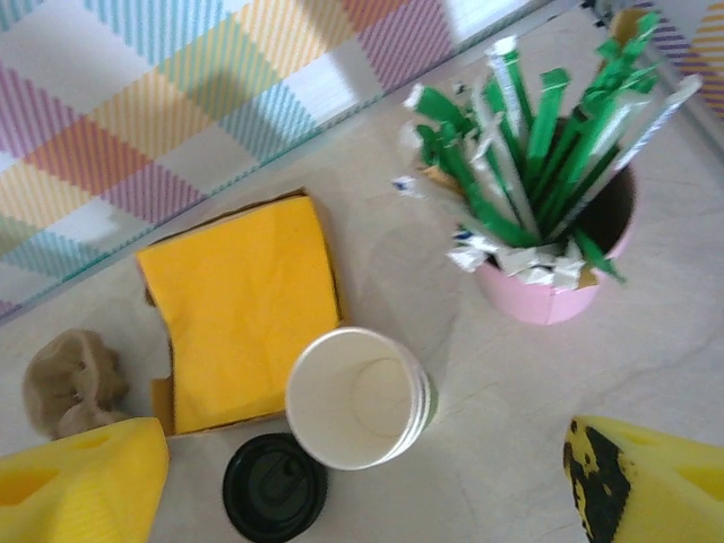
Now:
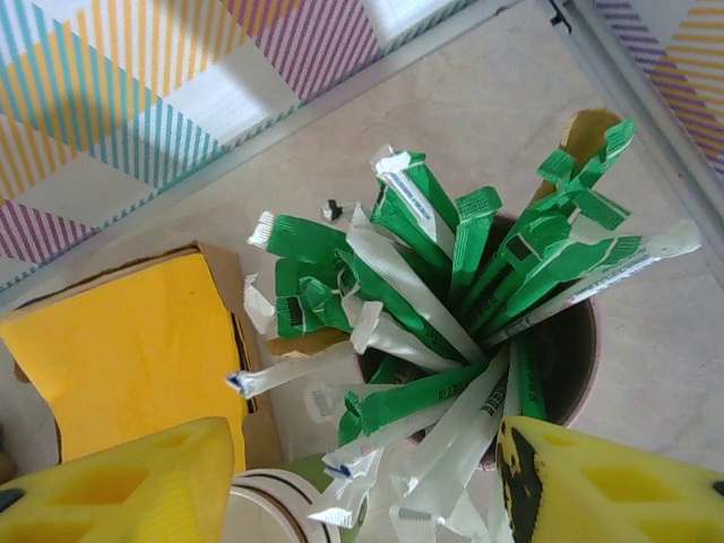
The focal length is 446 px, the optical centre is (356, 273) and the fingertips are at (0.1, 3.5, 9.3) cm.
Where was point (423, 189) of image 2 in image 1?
[514, 84]
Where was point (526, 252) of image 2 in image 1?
[587, 117]
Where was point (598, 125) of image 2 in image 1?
[634, 18]
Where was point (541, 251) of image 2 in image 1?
[598, 113]
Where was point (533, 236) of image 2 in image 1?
[593, 103]
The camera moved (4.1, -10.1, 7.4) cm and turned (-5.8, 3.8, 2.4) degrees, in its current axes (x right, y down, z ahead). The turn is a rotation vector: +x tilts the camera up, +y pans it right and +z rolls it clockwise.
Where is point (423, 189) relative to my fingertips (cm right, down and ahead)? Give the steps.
In image 1: (514, 84)
Lens distortion: small
With the camera's turn undone = (514, 84) rotated by (5.8, -3.8, -2.4) degrees = (479, 27)
Disparity in y = 27 - 189 = -162 px
Pixels from centre = 27 - 273 = -246 px
Depth = (focal length * move down - pixels from centre * move ahead) / disparity = (446 * (-10.1) - (-246) * 7.4) / (-162) = (-4504.6 - (-1820.4)) / (-162) = -2684.2 / (-162) = 16.6 cm
Right of the camera = (x - centre x) * depth / focal length = (423 - 356) * 16.6 / 446 = 2.5 cm
Down from the camera = (y - centre y) * depth / focal length = (189 - 273) * 16.6 / 446 = -3.1 cm
Offset = (right, down, depth) - fingertips = (2.5, -3.1, 16.6) - (0.1, 3.5, 9.3) = (2.4, -6.6, 7.3) cm
Would closing now pinch that exact spot? no
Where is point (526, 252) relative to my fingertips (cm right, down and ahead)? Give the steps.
In image 1: (587, 117)
Lens distortion: small
With the camera's turn undone = (587, 117) rotated by (5.8, -3.8, -2.4) degrees = (552, 61)
Disparity in y = 61 - 252 = -191 px
Pixels from centre = 61 - 273 = -212 px
Depth = (focal length * move down - pixels from centre * move ahead) / disparity = (446 * (-10.1) - (-212) * 7.4) / (-191) = (-4504.6 - (-1568.8)) / (-191) = -2935.8 / (-191) = 15.4 cm
Right of the camera = (x - centre x) * depth / focal length = (526 - 356) * 15.4 / 446 = 5.9 cm
Down from the camera = (y - centre y) * depth / focal length = (252 - 273) * 15.4 / 446 = -0.7 cm
Offset = (right, down, depth) - fingertips = (5.9, -0.7, 15.4) - (0.1, 3.5, 9.3) = (5.8, -4.2, 6.1) cm
Would closing now pinch that exact spot? no
